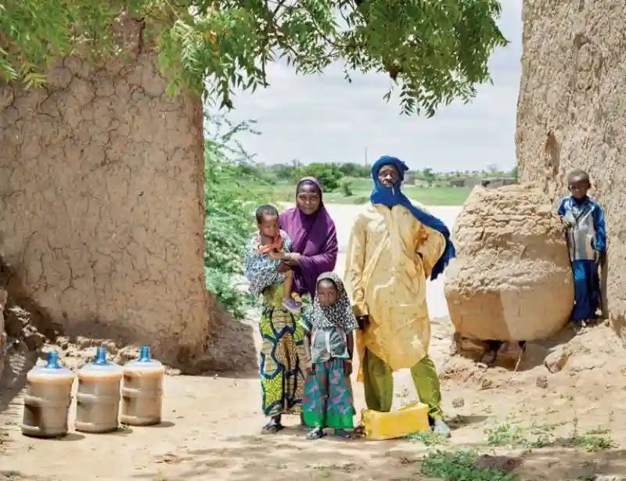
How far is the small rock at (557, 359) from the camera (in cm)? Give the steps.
Endpoints: (546, 367), (569, 349)
Physical size ≈ 21.5 cm
Apparent size = √((569 − 546)² + (367 − 349)²) = 29 px
Focal length ≈ 1100 px
Depth = focal length × physical size / apparent size = 1100 × 21.5 / 29 = 815.5 cm
